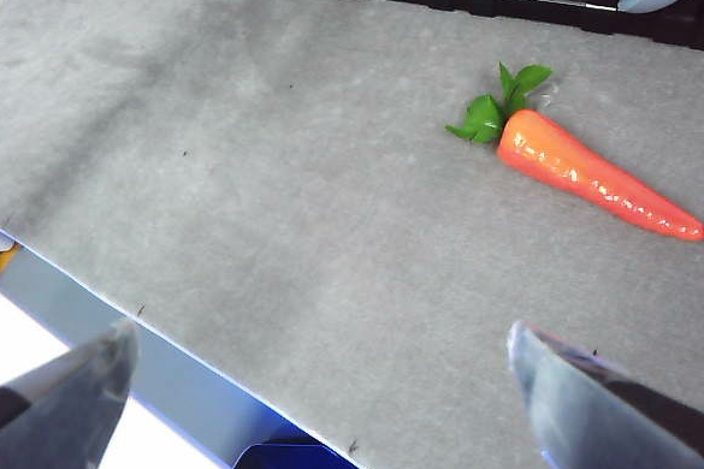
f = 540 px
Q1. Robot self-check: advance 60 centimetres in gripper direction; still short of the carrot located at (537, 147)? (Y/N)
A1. N

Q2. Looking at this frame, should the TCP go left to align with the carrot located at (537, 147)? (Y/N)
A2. N

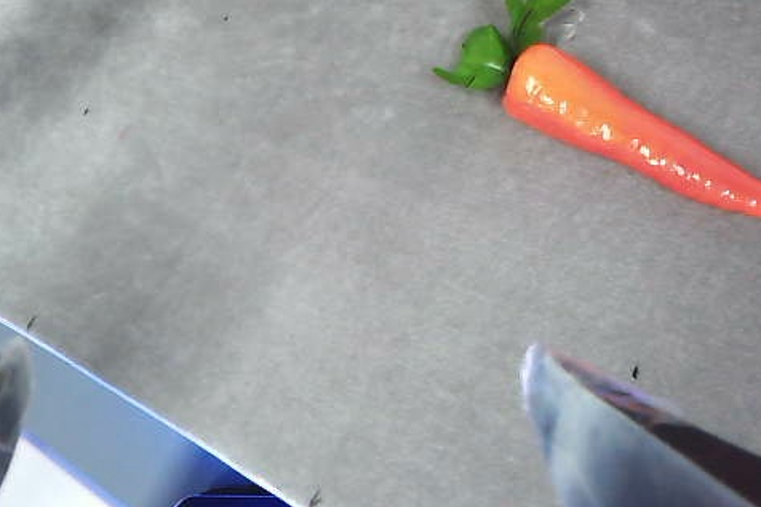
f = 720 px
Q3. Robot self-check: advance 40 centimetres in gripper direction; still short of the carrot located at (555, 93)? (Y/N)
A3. N

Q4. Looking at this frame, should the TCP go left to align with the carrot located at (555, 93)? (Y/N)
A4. N

